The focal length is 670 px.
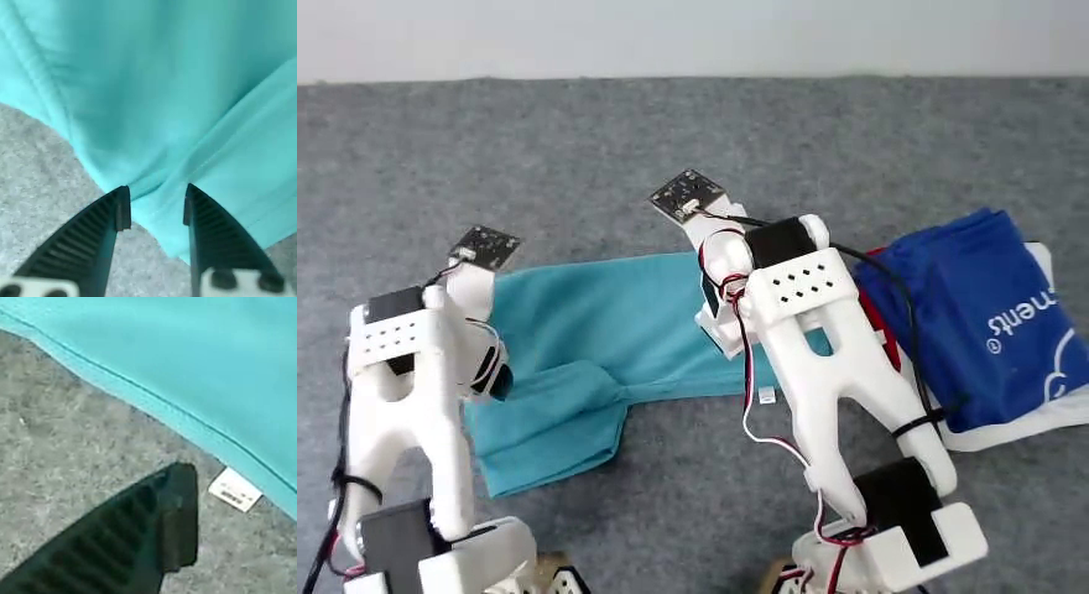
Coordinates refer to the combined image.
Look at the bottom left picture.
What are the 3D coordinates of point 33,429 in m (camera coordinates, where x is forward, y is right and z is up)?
(0.208, -0.034, 0.005)

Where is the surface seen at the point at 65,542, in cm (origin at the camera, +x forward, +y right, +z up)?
(10.7, -1.2, -1.4)

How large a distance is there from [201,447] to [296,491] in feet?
0.10

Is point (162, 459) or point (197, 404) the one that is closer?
point (197, 404)

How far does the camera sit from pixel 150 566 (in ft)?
0.37

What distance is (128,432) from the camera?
206 mm

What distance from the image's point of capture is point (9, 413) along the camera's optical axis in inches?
8.13

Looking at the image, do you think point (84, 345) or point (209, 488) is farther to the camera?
point (209, 488)

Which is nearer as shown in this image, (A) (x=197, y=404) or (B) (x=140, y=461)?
(A) (x=197, y=404)

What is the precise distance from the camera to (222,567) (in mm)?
223

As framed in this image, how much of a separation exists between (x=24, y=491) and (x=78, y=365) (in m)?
0.05

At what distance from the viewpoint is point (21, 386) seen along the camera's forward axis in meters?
0.20

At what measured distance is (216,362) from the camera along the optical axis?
0.603 ft

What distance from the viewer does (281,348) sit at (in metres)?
0.18

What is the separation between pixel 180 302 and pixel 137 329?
14 mm

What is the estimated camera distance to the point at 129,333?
0.593 feet

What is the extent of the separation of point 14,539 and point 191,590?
59 mm
